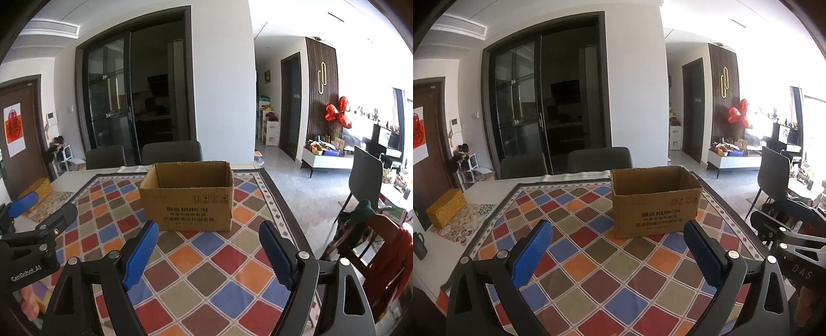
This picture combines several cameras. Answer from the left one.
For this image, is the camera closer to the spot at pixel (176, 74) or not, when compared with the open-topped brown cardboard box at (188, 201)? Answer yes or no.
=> No.
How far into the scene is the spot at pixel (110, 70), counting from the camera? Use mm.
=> 1286 millimeters.
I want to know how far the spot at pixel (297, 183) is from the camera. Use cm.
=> 203.5 centimeters.
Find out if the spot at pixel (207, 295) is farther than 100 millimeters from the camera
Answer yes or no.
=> Yes.
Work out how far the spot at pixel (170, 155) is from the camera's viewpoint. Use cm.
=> 90.2 centimeters.
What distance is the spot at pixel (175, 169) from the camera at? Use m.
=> 0.491 meters.
